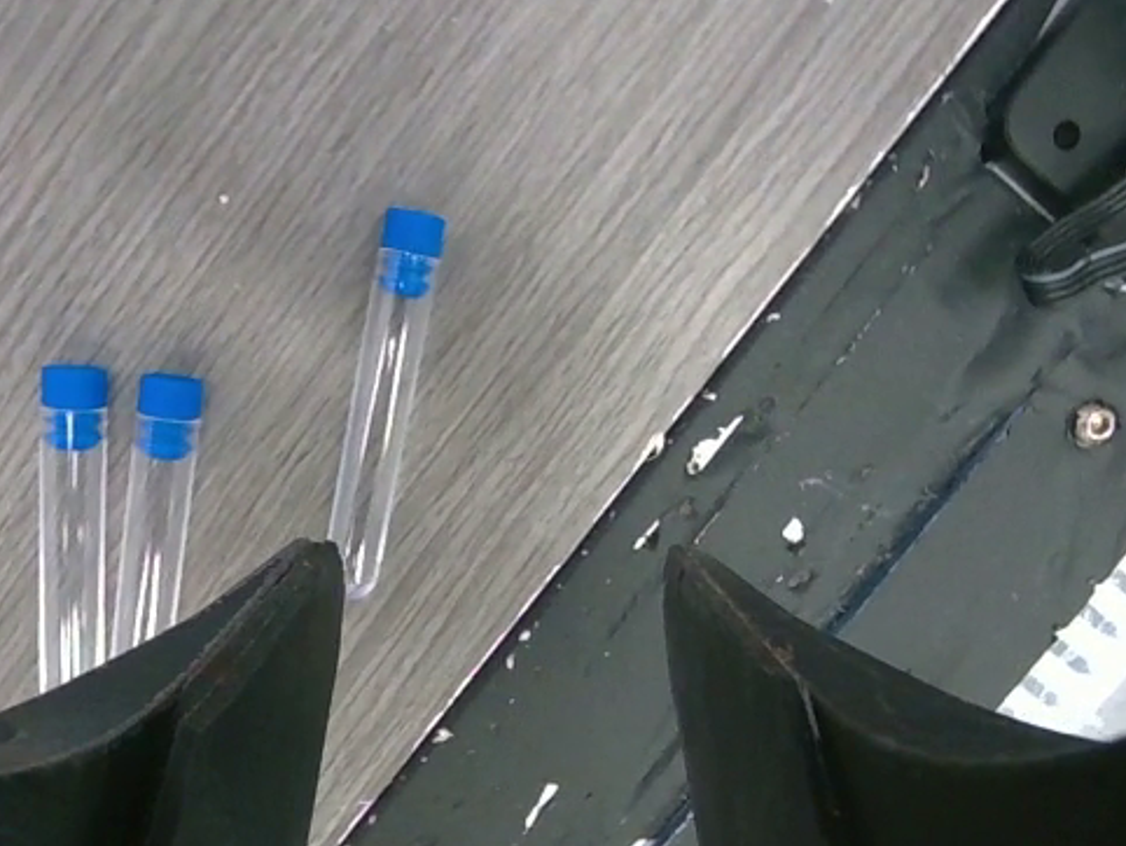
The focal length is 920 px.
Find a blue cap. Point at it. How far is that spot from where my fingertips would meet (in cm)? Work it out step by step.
Where the fingertips would meet: pixel (500, 571), depth ≈ 14.9 cm
Blue cap: pixel (416, 232), depth ≈ 18.8 cm
Forward = object depth - fingertip depth = 18.8 - 14.9 = 3.9 cm
Right of the fingertips ≈ -1.8 cm
Down from the fingertips ≈ -6.4 cm
Total distance = √(forward² + right² + down²) = √(3.9² + (-1.8)² + (-6.4)²) = 7.7 cm
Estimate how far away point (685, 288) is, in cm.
20.3
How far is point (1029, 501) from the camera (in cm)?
21.5
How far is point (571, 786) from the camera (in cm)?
21.8
